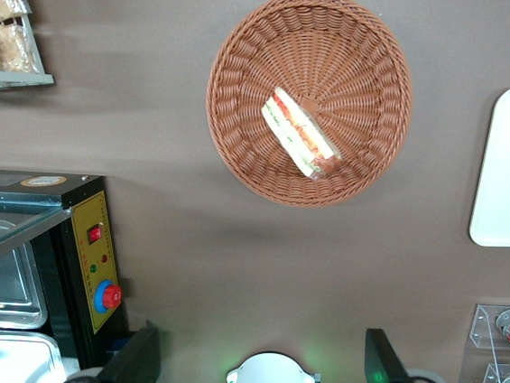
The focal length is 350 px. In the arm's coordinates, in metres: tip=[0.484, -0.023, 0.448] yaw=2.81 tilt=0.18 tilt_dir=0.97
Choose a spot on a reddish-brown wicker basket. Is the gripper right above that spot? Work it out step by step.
Reddish-brown wicker basket: pixel (235, 135)
Where the gripper would land: (295, 163)
Gap right in the picture ≈ -0.093 m
Gap up in the picture ≈ 0.047 m
Picture right, in the arm's axes = (cos(yaw), sin(yaw)) = (cos(2.81), sin(2.81)) = (-0.946, 0.326)
Picture up, in the arm's axes = (-sin(yaw), cos(yaw)) = (-0.326, -0.946)
Move = gap right × picture right + gap up × picture up = -0.093 × (-0.946, 0.326) + 0.047 × (-0.326, -0.946) = (0.073, -0.075) m
New position = tip + move = (0.484, -0.023) + (0.073, -0.075) = (0.557, -0.098) m
Distance to move = √(0.073² + (-0.075)²) = 0.105 m
Lined up (within 0.02 m)? 0.105 ≥ 0.02, so no
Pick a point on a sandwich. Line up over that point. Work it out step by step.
Sandwich: pixel (298, 135)
Where the gripper would land: (295, 163)
Gap right in the picture ≈ 0.008 m
Gap up in the picture ≈ 0.054 m
Picture right, in the arm's axes = (cos(yaw), sin(yaw)) = (cos(2.81), sin(2.81)) = (-0.946, 0.326)
Picture up, in the arm's axes = (-sin(yaw), cos(yaw)) = (-0.326, -0.946)
Move = gap right × picture right + gap up × picture up = 0.008 × (-0.946, 0.326) + 0.054 × (-0.326, -0.946) = (-0.025, -0.048) m
New position = tip + move = (0.484, -0.023) + (-0.025, -0.048) = (0.459, -0.071) m
Distance to move = √((-0.025)² + (-0.048)²) = 0.054 m
Lined up to begin with (within 0.02 m)? 0.054 ≥ 0.02, so no
